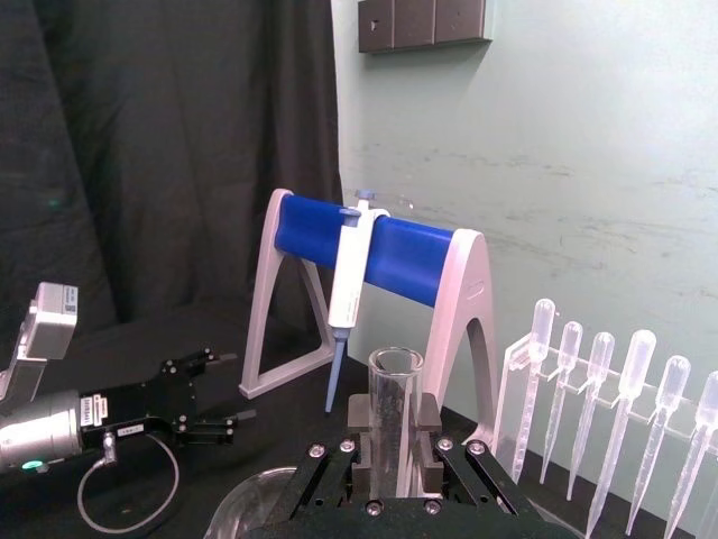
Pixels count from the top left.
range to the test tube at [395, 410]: 5.6 in
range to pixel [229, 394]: 24.4 in
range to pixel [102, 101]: 27.4 in
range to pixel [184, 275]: 34.5 in
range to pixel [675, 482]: 26.7 in
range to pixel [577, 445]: 13.9 in
